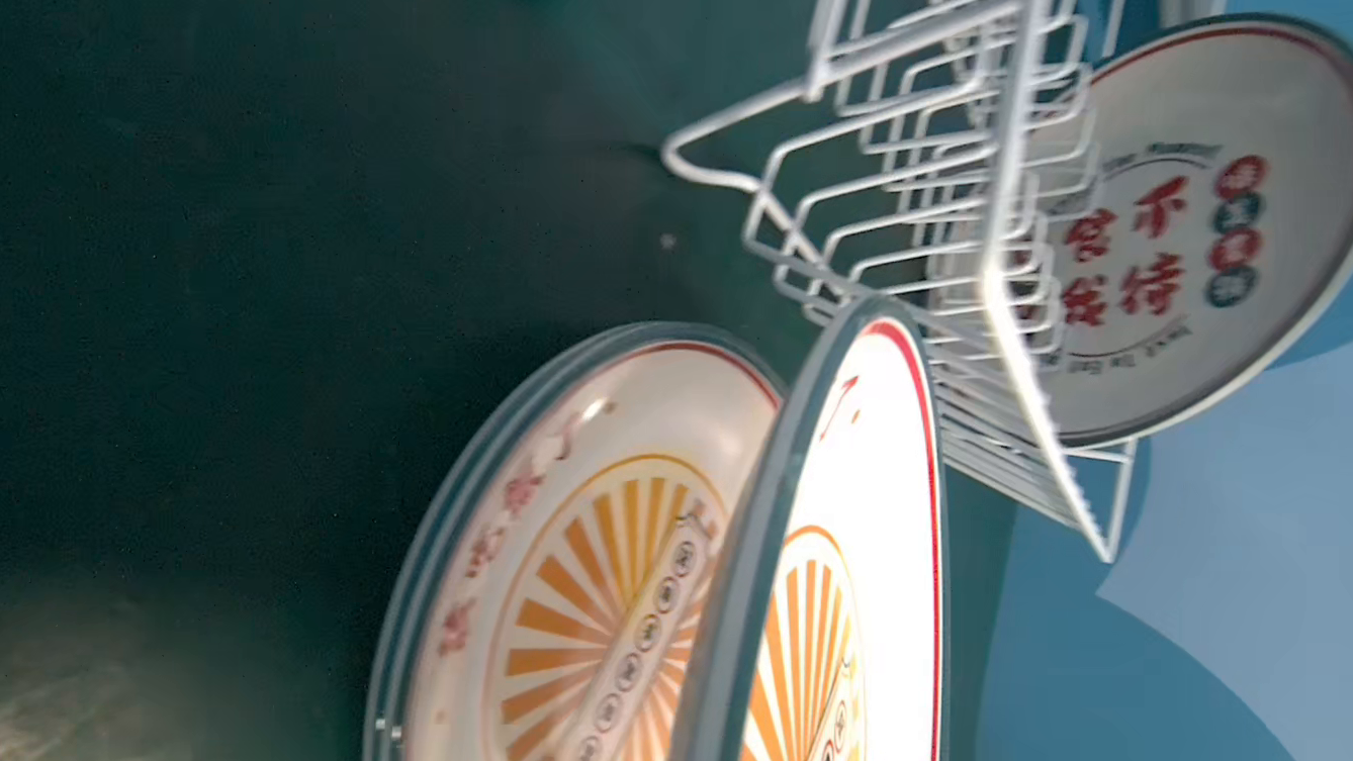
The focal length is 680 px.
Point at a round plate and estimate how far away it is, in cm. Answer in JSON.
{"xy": [1215, 246], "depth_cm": 29.1}
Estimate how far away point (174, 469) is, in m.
0.131
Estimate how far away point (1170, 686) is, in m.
0.649
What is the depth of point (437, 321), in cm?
16.7
